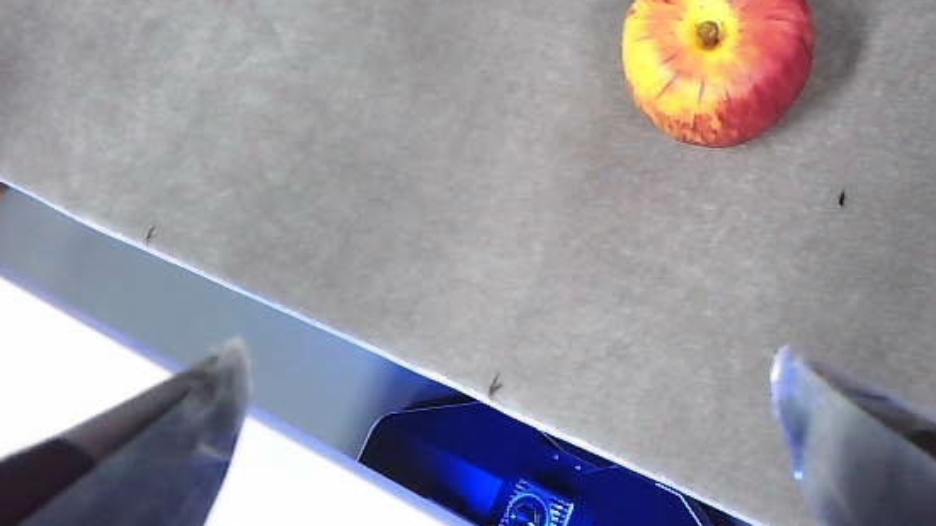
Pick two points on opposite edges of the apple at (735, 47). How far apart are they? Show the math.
Actual span ≈ 6.6 cm
Edges: (623, 47), (812, 47)
Span in the image = 812 − 623 = 189 px
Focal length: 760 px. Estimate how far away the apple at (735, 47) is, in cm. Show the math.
Depth = focal length × actual span / span in the image = 760 × 6.6 / 189 = 26.5 cm
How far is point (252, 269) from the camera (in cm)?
39.1
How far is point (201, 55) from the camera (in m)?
0.442
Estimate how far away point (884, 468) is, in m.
0.103
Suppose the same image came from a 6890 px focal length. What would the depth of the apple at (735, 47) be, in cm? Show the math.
Depth = focal length × actual span / span in the image = 6890 × 6.6 / 189 = 240.6 cm
